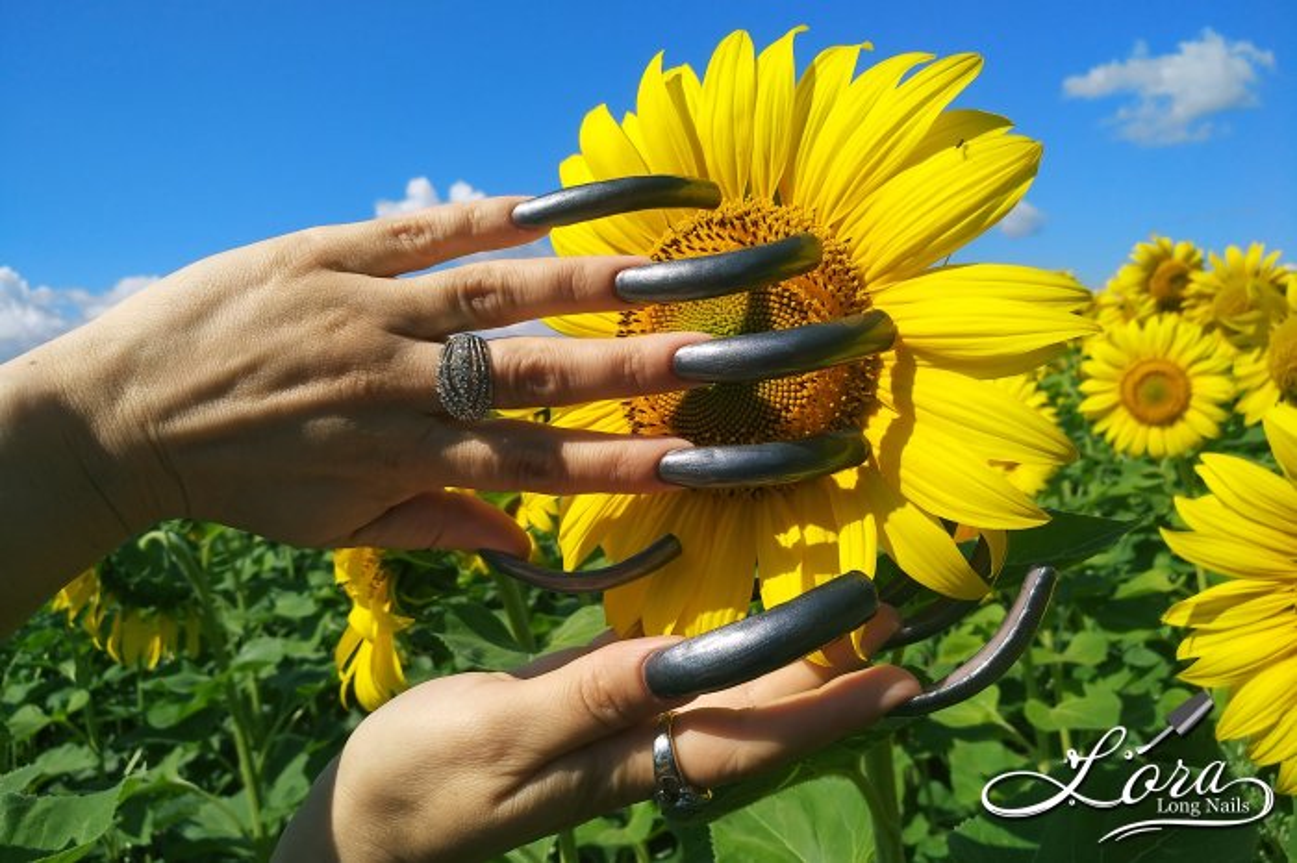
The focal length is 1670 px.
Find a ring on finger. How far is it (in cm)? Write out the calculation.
Position in the image: (671, 776)
Endpoints: (658, 717), (686, 817)
Apparent size = √((686 - 658)² + (817 - 717)²) = 104 px
True size ≈ 2.8 cm
Depth = focal length × true size / apparent size = 1670 × 2.8 / 104 = 45.0 cm
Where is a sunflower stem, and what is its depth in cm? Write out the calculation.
Position in the image: (226, 678)
Endpoints: (171, 534), (264, 841)
Apparent size = √((264 - 171)² + (841 - 534)²) = 321 px
True size ≈ 21.2 cm
Depth = focal length × true size / apparent size = 1670 × 21.2 / 321 = 110.3 cm
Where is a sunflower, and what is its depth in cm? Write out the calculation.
Position in the image: (871, 256)
Endpoints: (805, 589), (843, 50)
Apparent size = √((843 - 805)² + (589 - 50)²) = 540 px
True size ≈ 15.6 cm
Depth = focal length × true size / apparent size = 1670 × 15.6 / 540 = 48.2 cm
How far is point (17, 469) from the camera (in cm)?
51.7
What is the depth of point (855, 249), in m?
0.49
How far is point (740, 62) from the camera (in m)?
0.50
